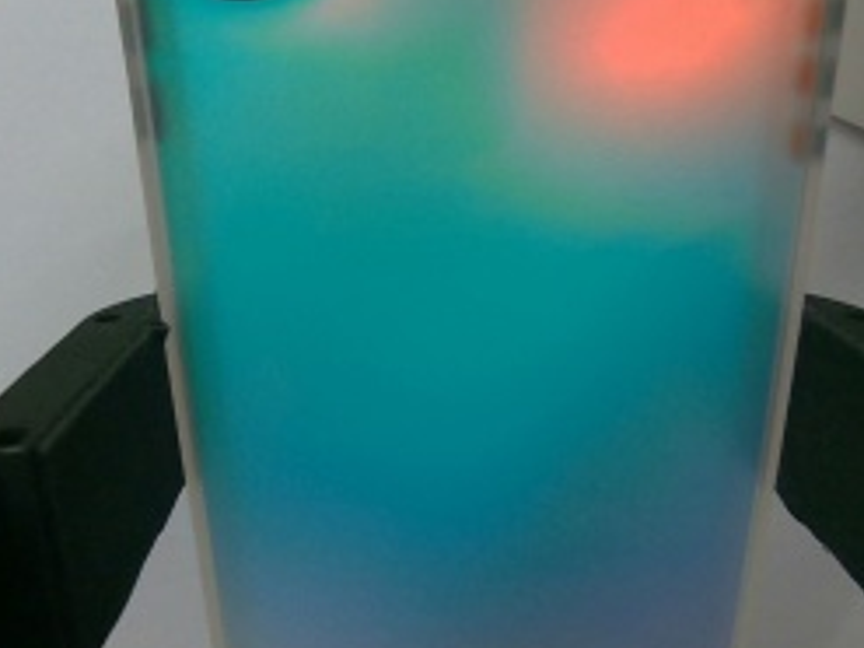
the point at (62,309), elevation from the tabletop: 0 centimetres.
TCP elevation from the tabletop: 9 centimetres.
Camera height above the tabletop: 19 centimetres.
